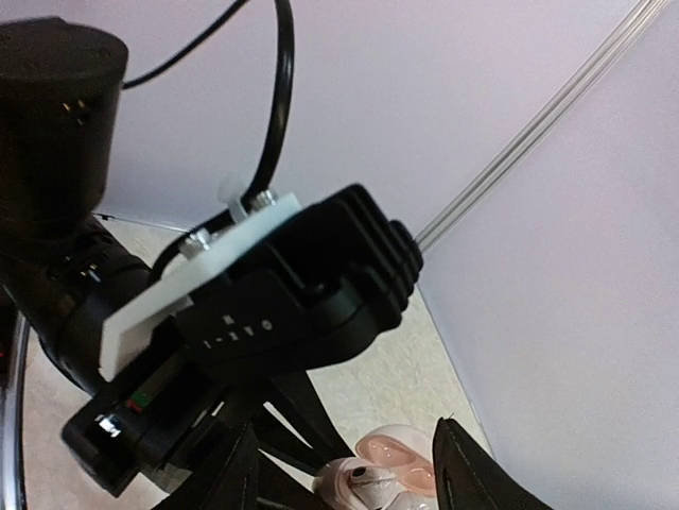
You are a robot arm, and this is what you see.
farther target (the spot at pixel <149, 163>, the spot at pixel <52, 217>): spot at pixel <149, 163>
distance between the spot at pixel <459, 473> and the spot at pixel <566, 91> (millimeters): 728
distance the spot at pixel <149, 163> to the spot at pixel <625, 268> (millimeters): 753
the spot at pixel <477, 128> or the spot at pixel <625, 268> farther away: spot at pixel <477, 128>
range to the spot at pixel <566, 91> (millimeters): 555
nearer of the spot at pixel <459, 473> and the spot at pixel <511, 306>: spot at pixel <459, 473>
